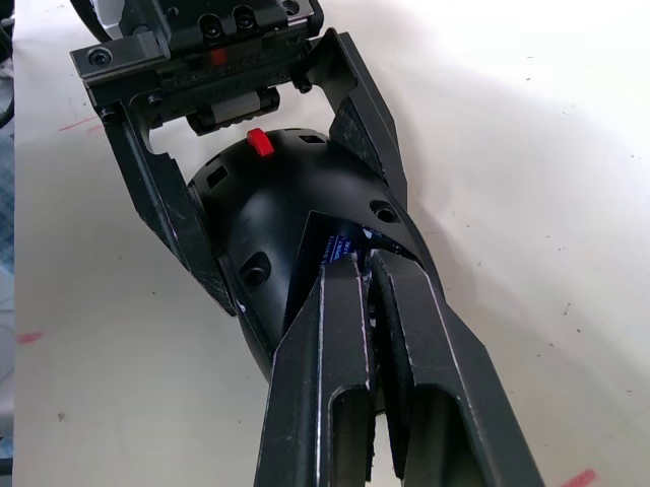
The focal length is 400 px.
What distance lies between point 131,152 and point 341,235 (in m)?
0.068

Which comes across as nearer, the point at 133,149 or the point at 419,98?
the point at 133,149

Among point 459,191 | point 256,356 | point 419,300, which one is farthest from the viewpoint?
point 459,191

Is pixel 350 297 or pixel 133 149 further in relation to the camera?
pixel 133 149

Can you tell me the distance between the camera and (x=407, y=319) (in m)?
0.068

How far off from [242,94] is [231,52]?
0.091ft

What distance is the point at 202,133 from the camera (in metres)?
0.160

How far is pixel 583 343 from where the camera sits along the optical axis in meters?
0.113

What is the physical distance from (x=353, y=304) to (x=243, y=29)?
9.1 cm

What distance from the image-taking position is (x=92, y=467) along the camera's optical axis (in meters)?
0.112

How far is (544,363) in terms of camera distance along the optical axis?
111 millimetres

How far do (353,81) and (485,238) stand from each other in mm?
70

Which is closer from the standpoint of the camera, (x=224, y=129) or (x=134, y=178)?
(x=134, y=178)

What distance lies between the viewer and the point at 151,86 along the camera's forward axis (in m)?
0.119

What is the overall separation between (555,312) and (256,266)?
89mm

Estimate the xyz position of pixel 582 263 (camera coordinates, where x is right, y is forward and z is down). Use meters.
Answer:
(0.080, 0.125, 0.007)

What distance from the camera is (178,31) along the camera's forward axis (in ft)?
0.358

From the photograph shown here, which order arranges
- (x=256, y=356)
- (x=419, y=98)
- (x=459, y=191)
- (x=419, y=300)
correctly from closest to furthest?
(x=419, y=300), (x=256, y=356), (x=459, y=191), (x=419, y=98)

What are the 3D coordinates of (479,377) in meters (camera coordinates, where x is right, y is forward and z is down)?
(0.023, 0.061, 0.021)

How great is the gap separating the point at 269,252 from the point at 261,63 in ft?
0.224

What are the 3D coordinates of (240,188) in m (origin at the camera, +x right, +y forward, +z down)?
(-0.028, 0.128, -0.017)

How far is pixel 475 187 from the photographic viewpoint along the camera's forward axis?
5.79 inches

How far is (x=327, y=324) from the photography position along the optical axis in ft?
0.218
